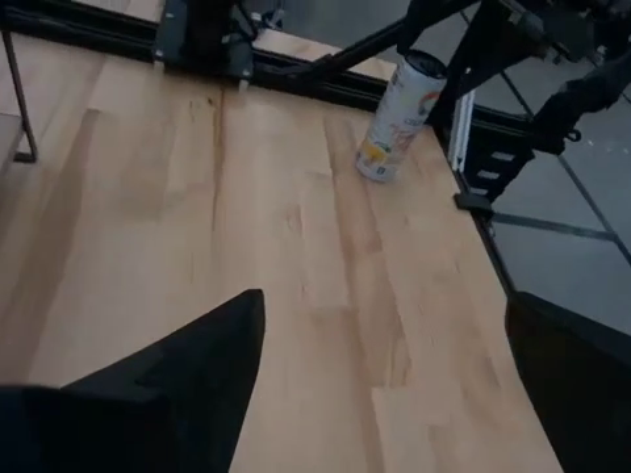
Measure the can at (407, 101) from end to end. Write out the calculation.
Physical size ≈ 16.0 cm
Edge pixels: (369, 178), (430, 56)
Size in pixels = sqrt((430 - 369)^2 + (178 - 56)^2) = 136 px
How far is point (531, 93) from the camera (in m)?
3.250
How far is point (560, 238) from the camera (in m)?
2.186
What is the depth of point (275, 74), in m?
0.601
